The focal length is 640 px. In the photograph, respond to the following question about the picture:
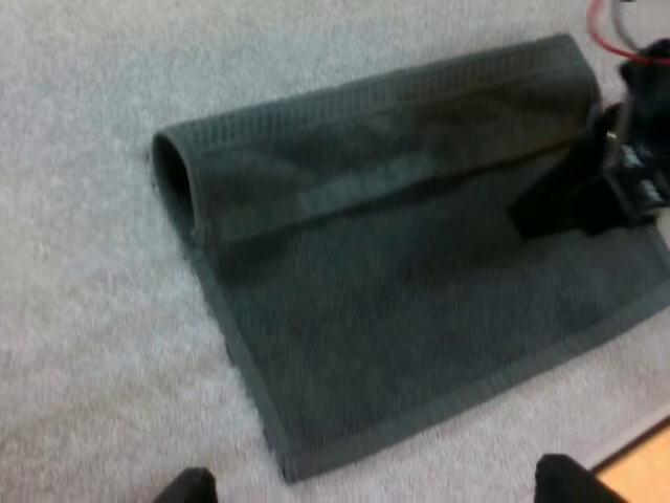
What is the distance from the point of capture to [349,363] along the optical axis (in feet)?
1.08

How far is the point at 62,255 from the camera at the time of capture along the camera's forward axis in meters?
0.30

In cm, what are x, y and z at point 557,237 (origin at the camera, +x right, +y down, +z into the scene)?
(12.6, -1.5, 38.8)

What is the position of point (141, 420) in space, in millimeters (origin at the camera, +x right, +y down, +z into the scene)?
(-95, 72, 293)

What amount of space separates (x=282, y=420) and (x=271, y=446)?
1.3 centimetres

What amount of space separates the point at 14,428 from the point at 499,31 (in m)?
0.36

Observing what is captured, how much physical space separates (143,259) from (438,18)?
239 mm

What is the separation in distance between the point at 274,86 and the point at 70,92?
10.6cm

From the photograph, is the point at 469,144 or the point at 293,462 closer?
the point at 293,462

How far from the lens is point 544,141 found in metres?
0.40

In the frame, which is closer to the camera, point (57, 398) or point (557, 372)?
point (57, 398)

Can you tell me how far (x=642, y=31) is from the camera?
0.46 meters

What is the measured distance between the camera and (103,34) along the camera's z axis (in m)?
0.34

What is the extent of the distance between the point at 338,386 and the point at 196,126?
0.15 metres

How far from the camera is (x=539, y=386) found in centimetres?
35.8

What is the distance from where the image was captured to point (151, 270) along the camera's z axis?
31.2 centimetres

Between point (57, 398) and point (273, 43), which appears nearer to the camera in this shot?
point (57, 398)

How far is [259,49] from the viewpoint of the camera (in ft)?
1.19

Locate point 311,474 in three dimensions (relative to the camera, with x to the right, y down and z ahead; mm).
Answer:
(-18, 102, 309)

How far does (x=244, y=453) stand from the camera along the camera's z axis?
302 millimetres
